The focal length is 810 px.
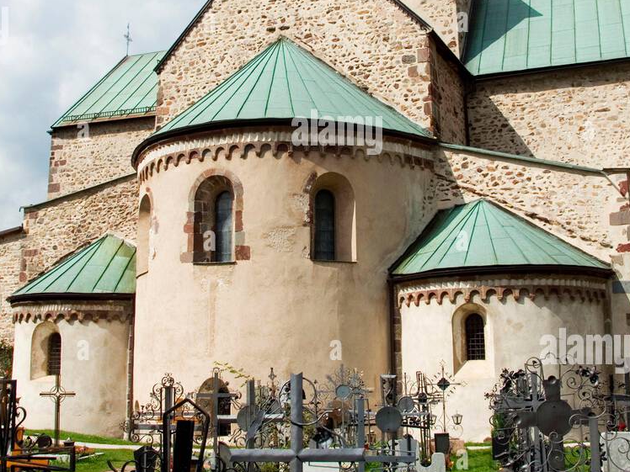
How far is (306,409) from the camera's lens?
1495 centimetres

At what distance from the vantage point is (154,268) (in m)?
19.4

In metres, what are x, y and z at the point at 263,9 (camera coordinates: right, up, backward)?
(-1.52, 6.64, -23.46)

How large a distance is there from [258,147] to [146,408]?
20.9 feet

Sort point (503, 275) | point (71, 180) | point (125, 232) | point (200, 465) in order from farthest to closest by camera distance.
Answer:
1. point (71, 180)
2. point (125, 232)
3. point (503, 275)
4. point (200, 465)

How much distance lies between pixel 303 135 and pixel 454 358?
234 inches

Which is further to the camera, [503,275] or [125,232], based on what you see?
[125,232]

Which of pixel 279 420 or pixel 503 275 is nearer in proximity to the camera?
pixel 279 420

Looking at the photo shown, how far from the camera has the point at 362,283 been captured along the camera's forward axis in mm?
18732

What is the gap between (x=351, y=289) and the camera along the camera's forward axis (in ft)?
60.8

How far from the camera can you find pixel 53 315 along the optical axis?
21.6m

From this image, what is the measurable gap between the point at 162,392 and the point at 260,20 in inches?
445

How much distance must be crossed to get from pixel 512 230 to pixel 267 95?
21.6ft

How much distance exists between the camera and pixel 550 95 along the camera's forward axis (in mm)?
24994

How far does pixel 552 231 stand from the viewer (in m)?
19.5

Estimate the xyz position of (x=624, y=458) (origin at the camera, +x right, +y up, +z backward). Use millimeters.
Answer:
(4664, -3348, -12434)

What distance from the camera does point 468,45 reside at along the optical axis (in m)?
27.1

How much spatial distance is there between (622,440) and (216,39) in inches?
633

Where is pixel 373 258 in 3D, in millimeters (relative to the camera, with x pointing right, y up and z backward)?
(1365, -519, -18993)

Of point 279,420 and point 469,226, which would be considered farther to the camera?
point 469,226

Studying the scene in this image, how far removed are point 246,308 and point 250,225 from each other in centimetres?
182

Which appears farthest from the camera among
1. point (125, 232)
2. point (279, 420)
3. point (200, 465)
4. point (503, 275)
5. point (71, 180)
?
point (71, 180)

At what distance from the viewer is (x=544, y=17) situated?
2727cm
